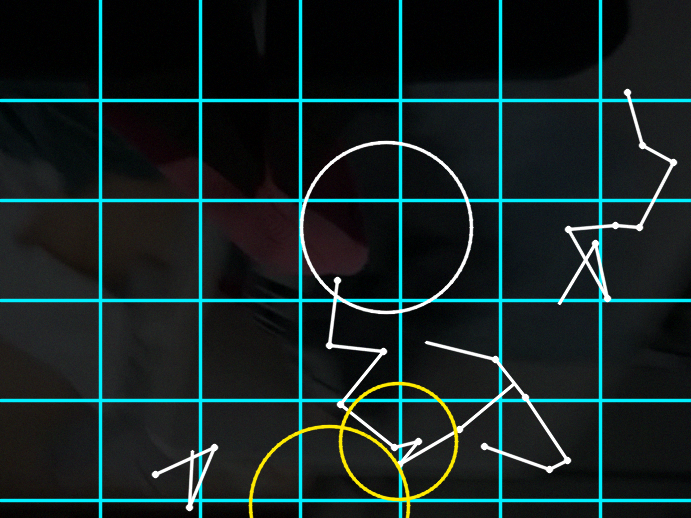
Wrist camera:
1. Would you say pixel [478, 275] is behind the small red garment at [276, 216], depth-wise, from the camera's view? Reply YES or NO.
YES.
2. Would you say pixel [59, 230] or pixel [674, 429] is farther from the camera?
Pixel [674, 429].
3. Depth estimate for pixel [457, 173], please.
Roughly 22.9 cm.
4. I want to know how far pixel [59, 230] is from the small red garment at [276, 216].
Roughly 35.4 cm.
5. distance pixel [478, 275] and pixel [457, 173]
Roughly 6.1 cm.
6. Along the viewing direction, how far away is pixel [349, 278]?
Roughly 25.4 cm.
